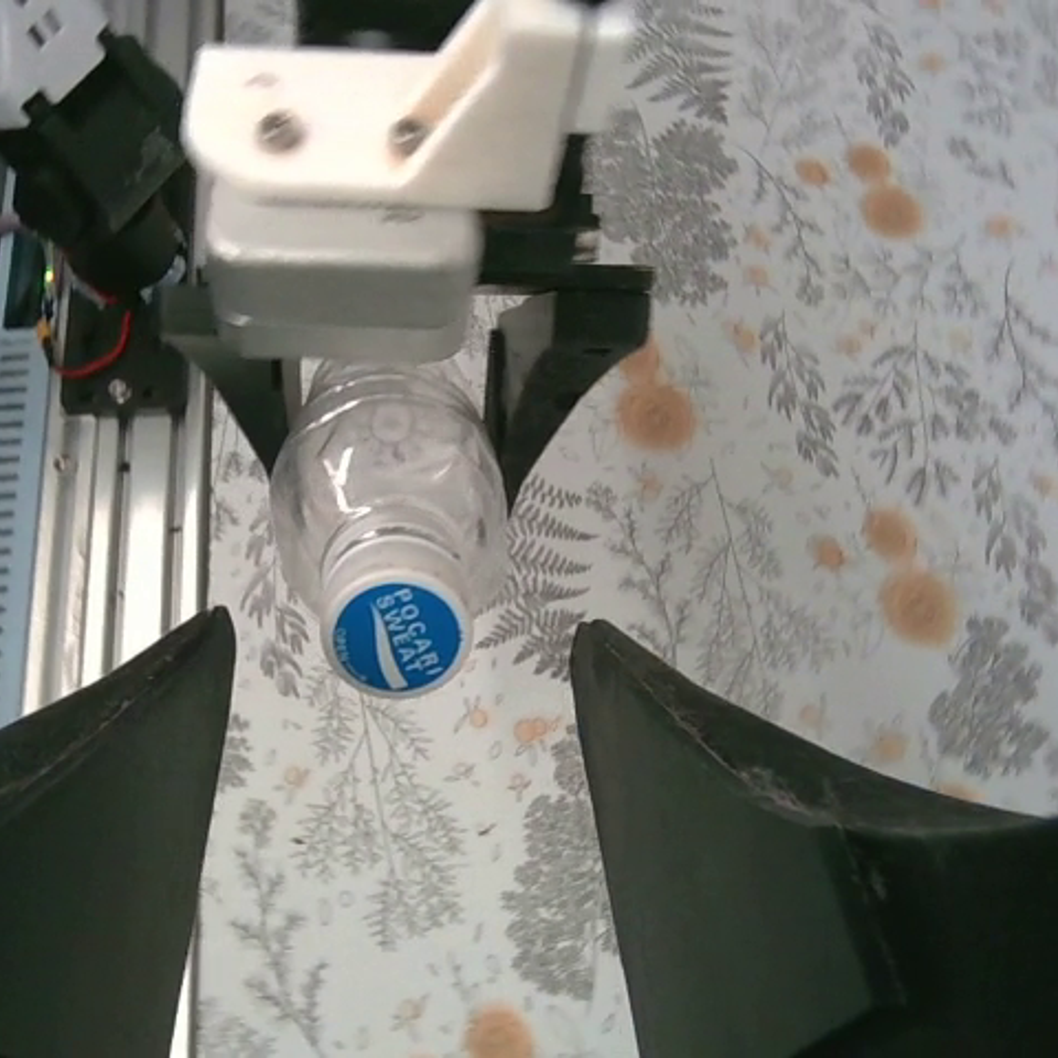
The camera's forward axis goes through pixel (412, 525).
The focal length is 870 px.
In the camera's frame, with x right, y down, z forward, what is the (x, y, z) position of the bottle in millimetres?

(-6, -10, 195)

